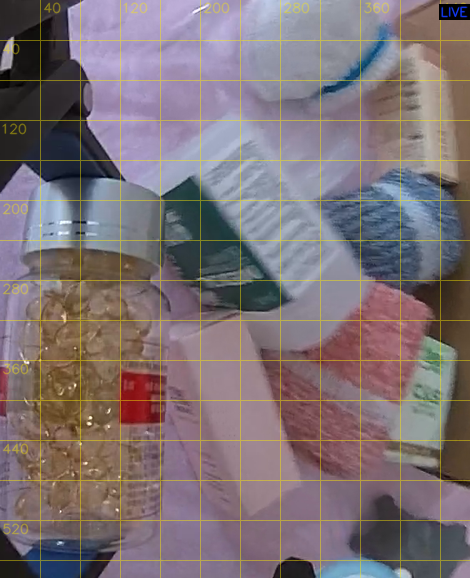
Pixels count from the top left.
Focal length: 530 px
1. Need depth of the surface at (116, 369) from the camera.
Looks like 111mm.
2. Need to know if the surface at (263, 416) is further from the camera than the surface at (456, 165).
no
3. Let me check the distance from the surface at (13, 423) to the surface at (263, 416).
Roughly 116mm.
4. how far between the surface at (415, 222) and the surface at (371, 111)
roughly 86mm
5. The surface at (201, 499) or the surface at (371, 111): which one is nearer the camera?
I'd say the surface at (201, 499).
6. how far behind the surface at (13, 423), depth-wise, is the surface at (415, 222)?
The gap is 145mm.
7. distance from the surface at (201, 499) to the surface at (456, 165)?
About 218mm, straight-line.
